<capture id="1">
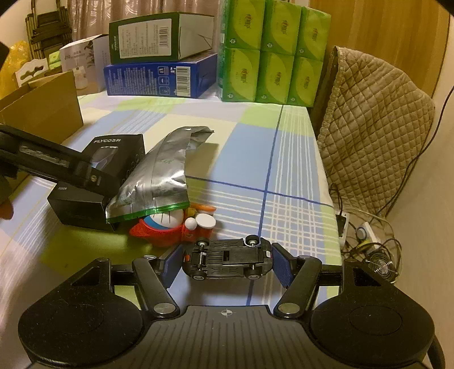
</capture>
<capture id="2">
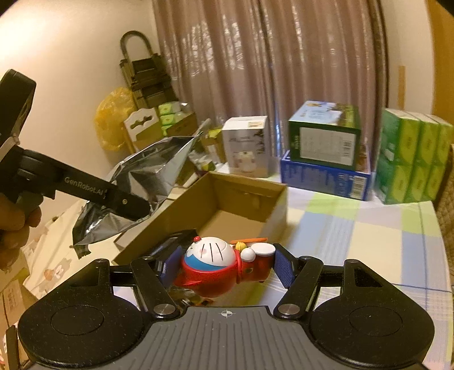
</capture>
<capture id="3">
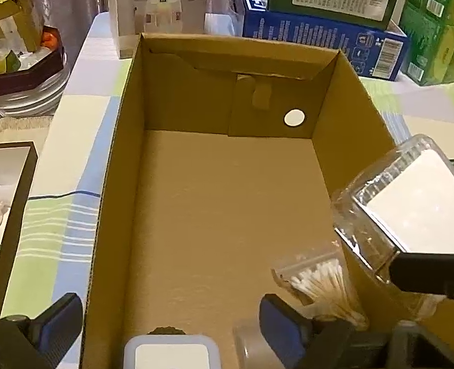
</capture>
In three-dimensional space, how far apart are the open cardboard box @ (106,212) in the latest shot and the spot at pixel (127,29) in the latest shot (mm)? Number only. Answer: 385
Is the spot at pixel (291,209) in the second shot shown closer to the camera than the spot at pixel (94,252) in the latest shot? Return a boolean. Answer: False
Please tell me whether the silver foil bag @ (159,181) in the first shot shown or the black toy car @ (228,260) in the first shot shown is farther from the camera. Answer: silver foil bag
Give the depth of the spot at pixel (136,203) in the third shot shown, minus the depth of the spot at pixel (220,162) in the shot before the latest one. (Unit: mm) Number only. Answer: -936
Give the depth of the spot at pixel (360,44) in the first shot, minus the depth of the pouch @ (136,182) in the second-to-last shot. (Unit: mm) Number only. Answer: 216
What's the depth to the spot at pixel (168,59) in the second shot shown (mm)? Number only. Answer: 1701
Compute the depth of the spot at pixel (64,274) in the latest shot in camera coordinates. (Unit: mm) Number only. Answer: 304
